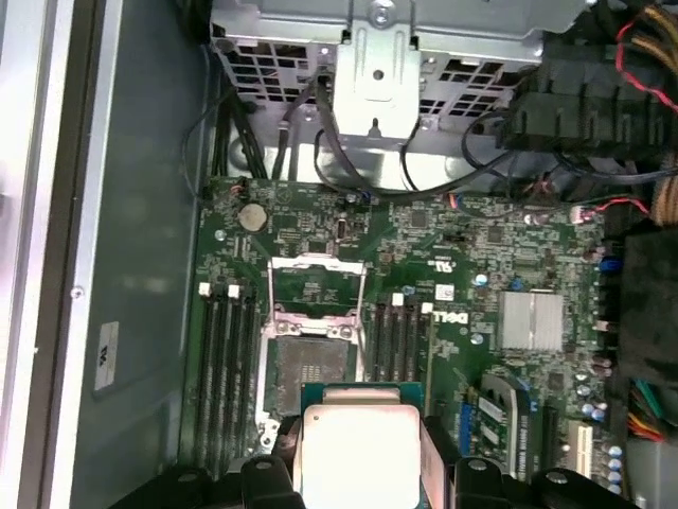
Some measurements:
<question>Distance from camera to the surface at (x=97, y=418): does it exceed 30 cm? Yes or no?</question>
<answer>no</answer>
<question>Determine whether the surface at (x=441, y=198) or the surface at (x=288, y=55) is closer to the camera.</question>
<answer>the surface at (x=288, y=55)</answer>
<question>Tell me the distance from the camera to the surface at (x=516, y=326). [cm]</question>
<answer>30.3 cm</answer>
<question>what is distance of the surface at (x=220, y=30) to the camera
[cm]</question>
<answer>24.1 cm</answer>
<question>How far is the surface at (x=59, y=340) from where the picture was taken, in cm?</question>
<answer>15.7 cm</answer>
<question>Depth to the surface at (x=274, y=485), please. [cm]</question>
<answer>9.8 cm</answer>
